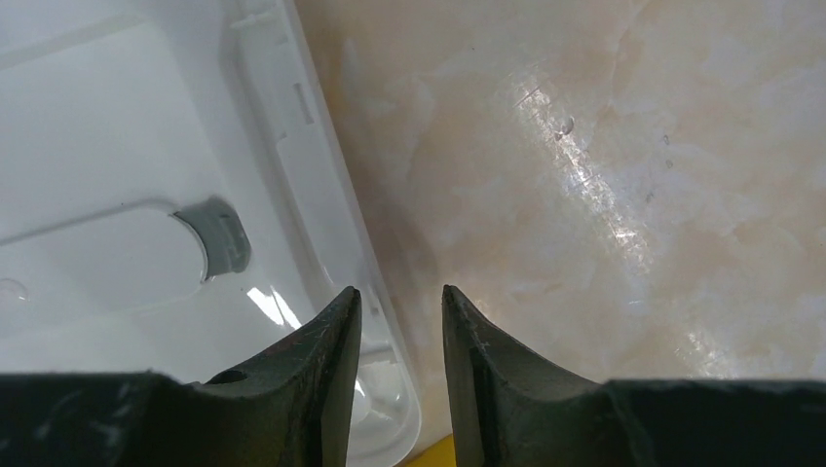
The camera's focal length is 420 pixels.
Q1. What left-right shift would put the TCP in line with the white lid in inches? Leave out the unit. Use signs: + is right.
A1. -3.1

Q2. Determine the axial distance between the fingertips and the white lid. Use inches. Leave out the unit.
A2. 1.6

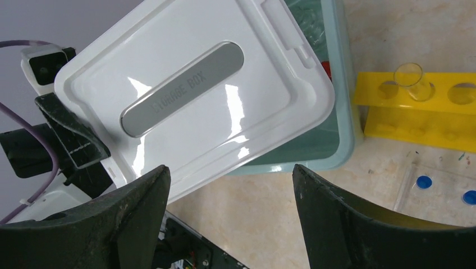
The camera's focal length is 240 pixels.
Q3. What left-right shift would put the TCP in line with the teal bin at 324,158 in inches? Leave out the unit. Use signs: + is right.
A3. 3.8

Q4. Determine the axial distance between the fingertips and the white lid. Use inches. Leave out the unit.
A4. 5.1

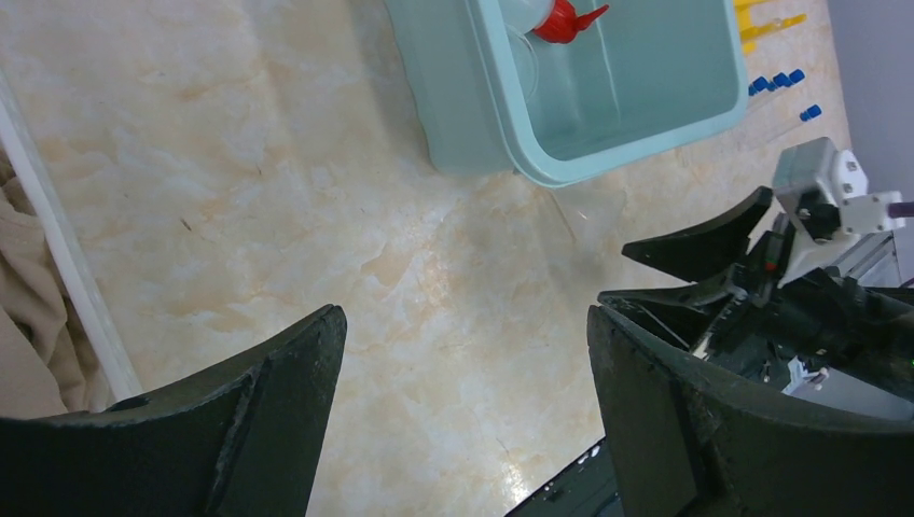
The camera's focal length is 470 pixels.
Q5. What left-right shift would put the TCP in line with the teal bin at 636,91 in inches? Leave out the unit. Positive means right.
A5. 5.7

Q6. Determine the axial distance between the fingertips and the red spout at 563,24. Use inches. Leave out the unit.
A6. 12.2

